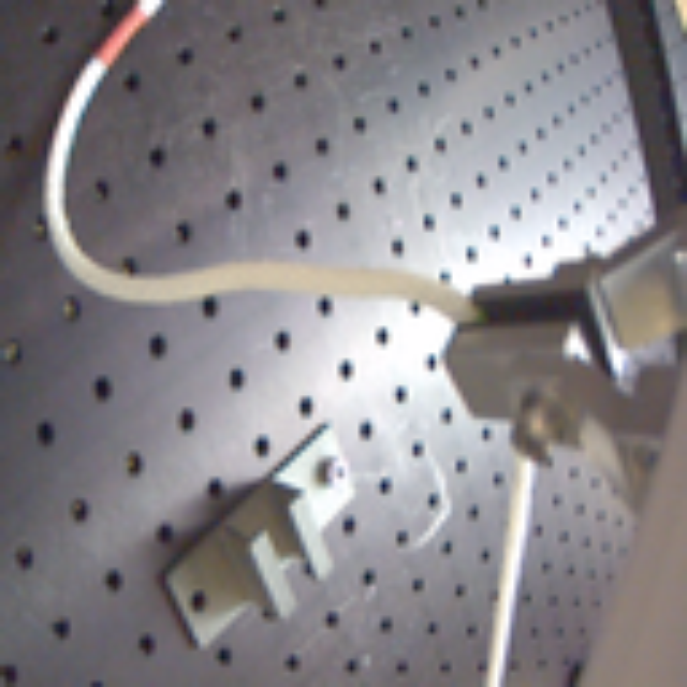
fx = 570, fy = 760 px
How far does the point at x=405, y=437 lie from the point of view of this shot (inches)? Number only. 11.2
How far back from the lens is the point at x=174, y=324 (inches)? Number only. 8.4
Which would the camera see as farther away: the point at x=474, y=662 or the point at x=126, y=426? point at x=474, y=662
